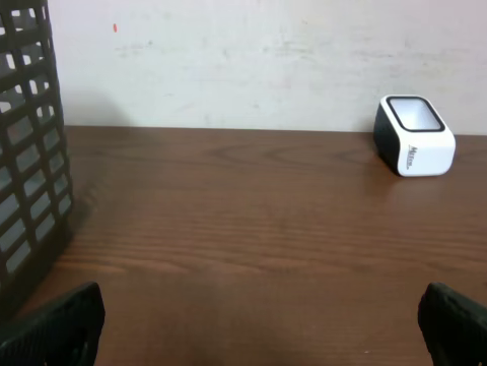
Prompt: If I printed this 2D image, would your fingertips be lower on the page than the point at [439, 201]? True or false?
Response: True

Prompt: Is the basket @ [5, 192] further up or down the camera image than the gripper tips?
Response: Up

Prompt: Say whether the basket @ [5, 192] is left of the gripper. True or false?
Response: True

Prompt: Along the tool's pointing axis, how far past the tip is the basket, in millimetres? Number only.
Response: 117

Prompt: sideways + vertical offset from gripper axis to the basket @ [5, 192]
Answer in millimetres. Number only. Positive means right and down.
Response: (-167, 27)

